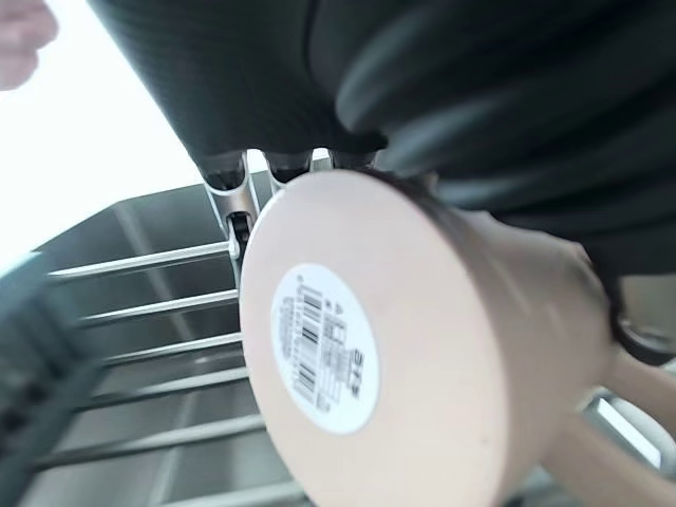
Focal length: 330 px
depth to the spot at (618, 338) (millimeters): 79
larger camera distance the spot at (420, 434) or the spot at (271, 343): spot at (271, 343)
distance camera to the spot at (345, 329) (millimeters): 77
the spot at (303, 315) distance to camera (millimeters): 86
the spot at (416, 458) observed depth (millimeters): 69
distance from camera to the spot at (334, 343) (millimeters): 81
